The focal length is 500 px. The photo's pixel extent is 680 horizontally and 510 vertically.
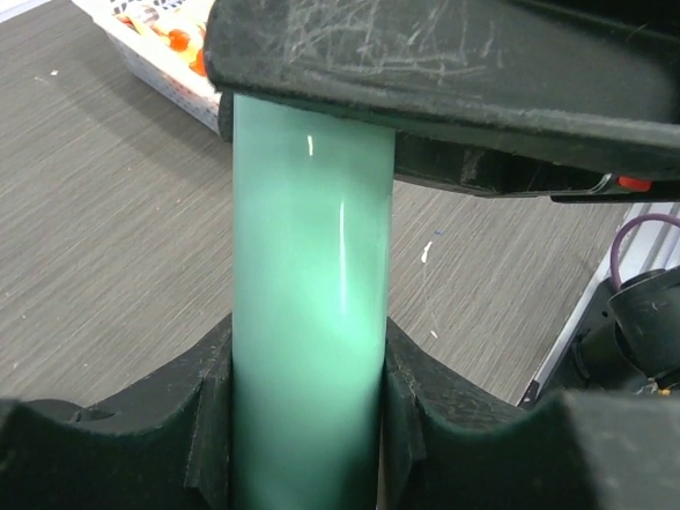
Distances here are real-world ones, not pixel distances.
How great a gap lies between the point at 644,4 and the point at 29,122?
574 mm

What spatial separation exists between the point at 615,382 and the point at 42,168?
1.873ft

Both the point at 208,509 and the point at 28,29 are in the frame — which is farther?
the point at 28,29

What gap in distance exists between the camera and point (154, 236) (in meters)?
0.465

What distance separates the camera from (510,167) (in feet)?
0.439

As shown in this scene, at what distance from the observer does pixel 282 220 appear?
0.296ft

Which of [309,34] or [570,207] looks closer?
[309,34]

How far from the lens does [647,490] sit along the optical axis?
0.031 metres

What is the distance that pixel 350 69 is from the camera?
68mm

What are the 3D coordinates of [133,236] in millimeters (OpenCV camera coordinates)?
(-195, -17, 461)

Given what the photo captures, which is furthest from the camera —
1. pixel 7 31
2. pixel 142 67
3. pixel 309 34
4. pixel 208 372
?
pixel 7 31

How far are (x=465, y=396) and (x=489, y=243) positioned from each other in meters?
0.476

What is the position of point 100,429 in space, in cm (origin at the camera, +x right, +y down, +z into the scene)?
(-3.0, 2.2, 6.0)

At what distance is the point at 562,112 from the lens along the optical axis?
0.230ft

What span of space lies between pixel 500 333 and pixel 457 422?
44.5 centimetres

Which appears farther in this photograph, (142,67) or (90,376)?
(142,67)

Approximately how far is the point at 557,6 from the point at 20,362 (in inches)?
17.48

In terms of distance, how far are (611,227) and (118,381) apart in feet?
1.783

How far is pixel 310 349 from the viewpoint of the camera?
0.307ft

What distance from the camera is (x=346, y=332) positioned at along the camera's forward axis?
0.312 ft

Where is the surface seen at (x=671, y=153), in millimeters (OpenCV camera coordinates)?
(44, -14, 69)

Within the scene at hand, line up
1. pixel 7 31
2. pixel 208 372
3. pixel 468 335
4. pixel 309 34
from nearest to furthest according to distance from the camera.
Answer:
pixel 309 34, pixel 208 372, pixel 468 335, pixel 7 31

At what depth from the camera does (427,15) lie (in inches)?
2.74
